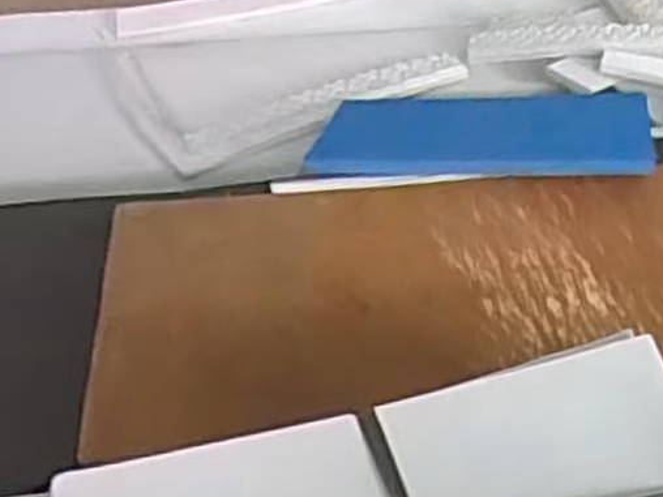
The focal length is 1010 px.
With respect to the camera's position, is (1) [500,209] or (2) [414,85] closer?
(1) [500,209]

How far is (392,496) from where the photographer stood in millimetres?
459

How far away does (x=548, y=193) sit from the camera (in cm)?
78.6

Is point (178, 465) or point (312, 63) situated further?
point (312, 63)

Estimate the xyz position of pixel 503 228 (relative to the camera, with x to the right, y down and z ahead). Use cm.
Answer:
(13.2, -1.5, 76.8)

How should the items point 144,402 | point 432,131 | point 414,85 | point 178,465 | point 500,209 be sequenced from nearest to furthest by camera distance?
point 178,465 → point 144,402 → point 500,209 → point 432,131 → point 414,85

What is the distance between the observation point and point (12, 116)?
1.018 m

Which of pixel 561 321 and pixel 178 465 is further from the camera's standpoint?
pixel 561 321

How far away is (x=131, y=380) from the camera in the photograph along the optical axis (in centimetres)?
68.5

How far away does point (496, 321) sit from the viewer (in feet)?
2.333

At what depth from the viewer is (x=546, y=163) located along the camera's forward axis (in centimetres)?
81.0

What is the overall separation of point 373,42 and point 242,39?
0.450 feet

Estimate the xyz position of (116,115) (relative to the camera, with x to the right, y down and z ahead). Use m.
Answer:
(-0.202, -0.128, 0.996)

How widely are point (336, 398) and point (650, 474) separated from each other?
266mm

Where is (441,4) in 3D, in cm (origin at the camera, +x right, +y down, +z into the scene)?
(11.9, -26.4, 107.7)

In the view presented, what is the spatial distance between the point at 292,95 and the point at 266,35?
0.121 m

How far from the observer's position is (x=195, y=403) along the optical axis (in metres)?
0.670

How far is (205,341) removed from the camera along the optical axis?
2.289 feet

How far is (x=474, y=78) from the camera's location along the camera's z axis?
3.159 feet

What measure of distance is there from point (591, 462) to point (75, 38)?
0.825m

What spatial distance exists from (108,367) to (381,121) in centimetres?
34.4

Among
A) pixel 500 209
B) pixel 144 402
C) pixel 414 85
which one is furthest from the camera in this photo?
pixel 414 85
